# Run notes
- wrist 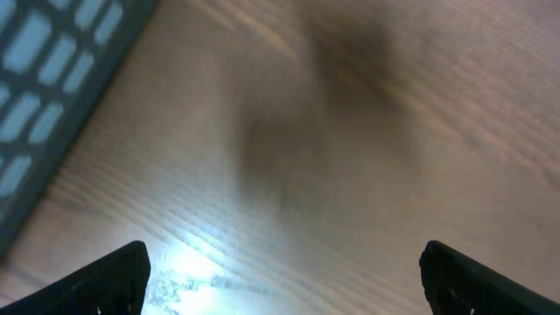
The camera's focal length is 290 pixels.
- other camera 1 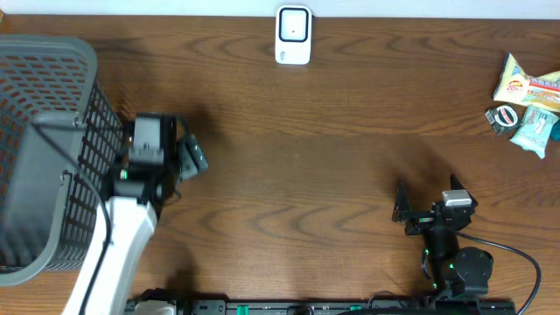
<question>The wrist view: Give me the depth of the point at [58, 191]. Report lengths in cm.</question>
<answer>22.0 centimetres</answer>
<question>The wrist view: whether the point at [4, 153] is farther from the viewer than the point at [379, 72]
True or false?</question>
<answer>false</answer>
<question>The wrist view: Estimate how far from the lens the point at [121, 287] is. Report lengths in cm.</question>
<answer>7.9 centimetres</answer>
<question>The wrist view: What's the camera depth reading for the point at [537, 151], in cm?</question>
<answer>25.5 centimetres</answer>
